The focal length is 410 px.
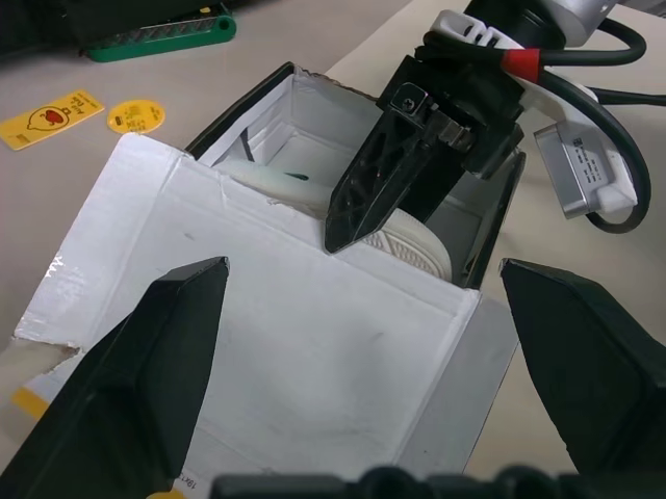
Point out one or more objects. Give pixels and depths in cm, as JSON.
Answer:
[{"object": "white shoe", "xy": [417, 247], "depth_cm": 20.0}]

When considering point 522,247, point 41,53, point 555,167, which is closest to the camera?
point 555,167

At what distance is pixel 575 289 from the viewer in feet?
0.242

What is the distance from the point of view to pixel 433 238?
20.8 cm

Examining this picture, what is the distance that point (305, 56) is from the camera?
0.416m

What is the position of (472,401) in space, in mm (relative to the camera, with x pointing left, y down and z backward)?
(-57, 60, -164)

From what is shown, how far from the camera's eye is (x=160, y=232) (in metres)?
0.192

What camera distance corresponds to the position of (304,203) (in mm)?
207

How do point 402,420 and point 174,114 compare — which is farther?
point 174,114

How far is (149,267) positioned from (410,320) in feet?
0.398

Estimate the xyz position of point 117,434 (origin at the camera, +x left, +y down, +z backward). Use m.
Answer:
(0.032, 0.027, -0.060)

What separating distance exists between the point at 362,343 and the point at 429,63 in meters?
0.122

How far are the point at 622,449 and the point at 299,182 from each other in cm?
18.2

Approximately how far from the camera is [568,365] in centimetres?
7.3

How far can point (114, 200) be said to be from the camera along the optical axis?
0.193 metres

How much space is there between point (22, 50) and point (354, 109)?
0.290 meters

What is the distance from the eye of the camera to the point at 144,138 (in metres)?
0.201

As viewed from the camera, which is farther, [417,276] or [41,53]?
[41,53]
